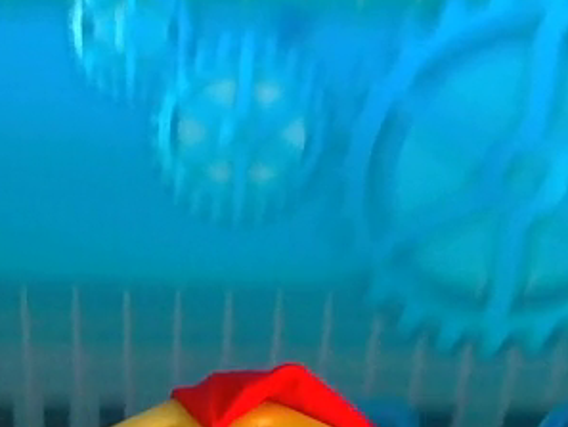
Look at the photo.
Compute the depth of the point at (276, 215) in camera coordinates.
In this image, the depth of the point at (276, 215) is roughly 0.532 m.
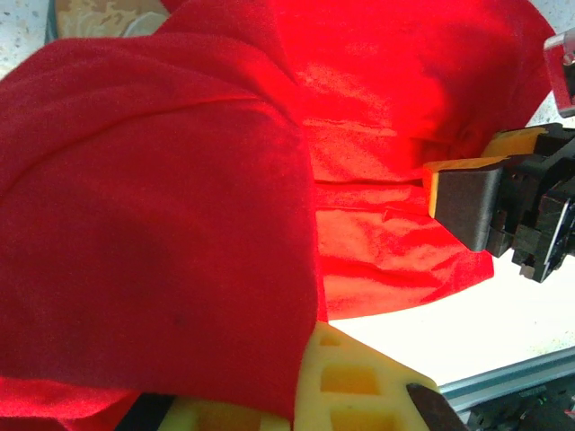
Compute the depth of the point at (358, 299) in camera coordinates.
In this image, the depth of the point at (358, 299) is roughly 0.286 m.
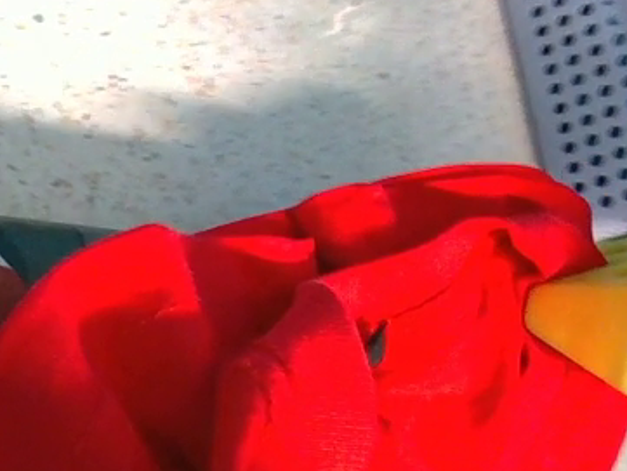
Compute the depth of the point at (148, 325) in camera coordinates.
In this image, the depth of the point at (148, 325) is roughly 0.085 m.
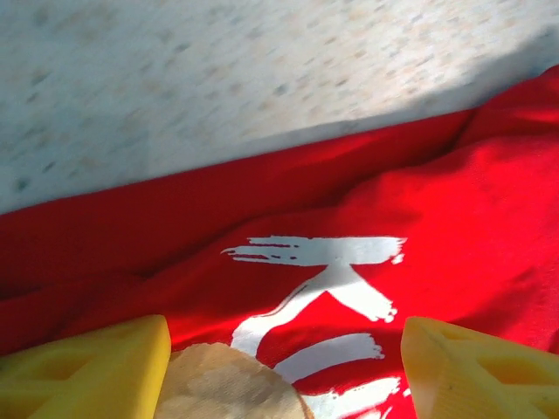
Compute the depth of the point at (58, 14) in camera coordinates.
In this image, the depth of the point at (58, 14) is roughly 0.077 m.
